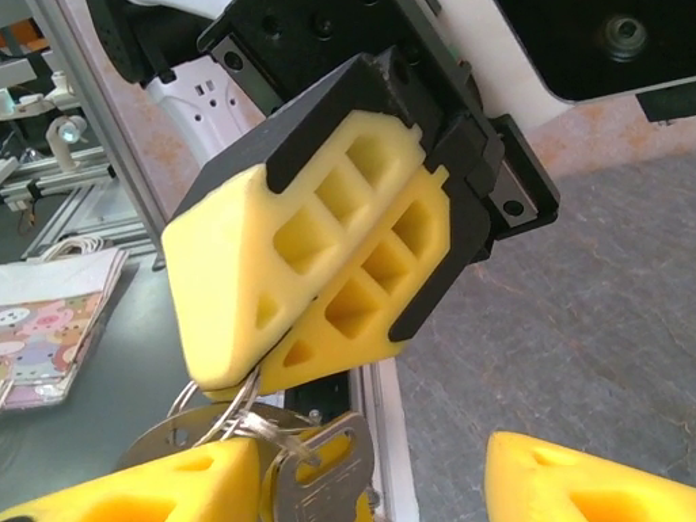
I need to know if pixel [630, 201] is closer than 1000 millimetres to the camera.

yep

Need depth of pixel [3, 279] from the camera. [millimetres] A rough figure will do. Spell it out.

eight hundred eighteen millimetres

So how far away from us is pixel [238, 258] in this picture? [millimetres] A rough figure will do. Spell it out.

ninety-three millimetres

